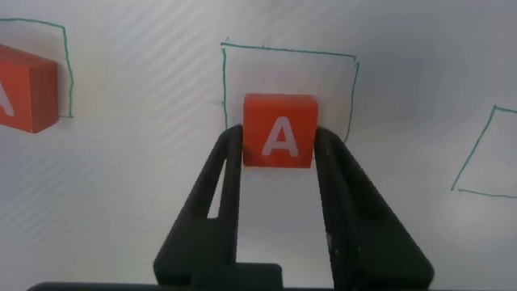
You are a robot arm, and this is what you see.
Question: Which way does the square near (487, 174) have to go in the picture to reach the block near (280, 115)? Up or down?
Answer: up

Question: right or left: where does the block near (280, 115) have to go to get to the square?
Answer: right

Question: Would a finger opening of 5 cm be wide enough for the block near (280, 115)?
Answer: yes

